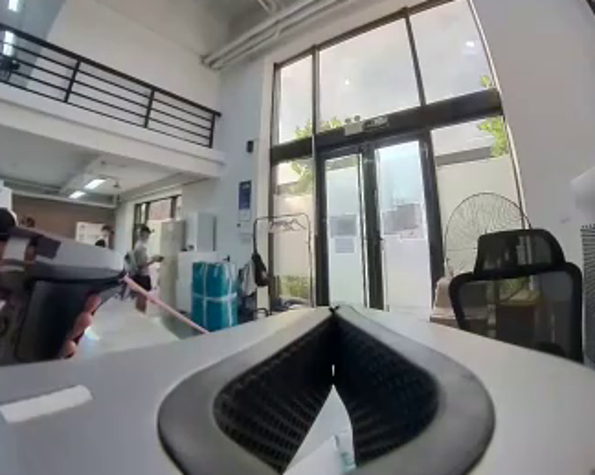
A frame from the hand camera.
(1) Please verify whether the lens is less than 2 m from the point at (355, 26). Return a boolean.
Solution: False
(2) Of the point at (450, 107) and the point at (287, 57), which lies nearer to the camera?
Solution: point at (450, 107)
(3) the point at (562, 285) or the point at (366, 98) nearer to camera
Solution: point at (562, 285)
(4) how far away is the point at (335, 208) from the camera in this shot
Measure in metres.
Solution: 3.80
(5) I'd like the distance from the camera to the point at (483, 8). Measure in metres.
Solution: 2.07
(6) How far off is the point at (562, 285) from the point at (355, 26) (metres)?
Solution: 4.38
